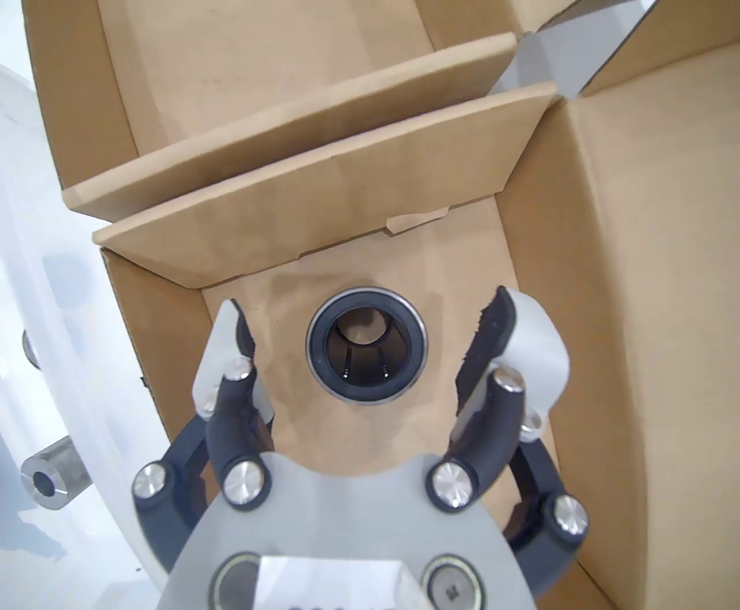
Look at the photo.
camera-to-surface at column 593, row 343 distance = 13.0 centimeters.
distance from the surface at column 619, row 434 to the surface at column 115, row 453 = 22.3 centimeters.
far object the surface at column 602, row 399 vs the surface at column 115, row 453 = The surface at column 602, row 399.
lens-to-surface at column 326, row 141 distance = 12.4 centimeters.
sensor-to-surface at column 199, row 34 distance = 16.6 centimeters.
sensor-to-surface at column 619, row 434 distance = 12.8 centimeters.
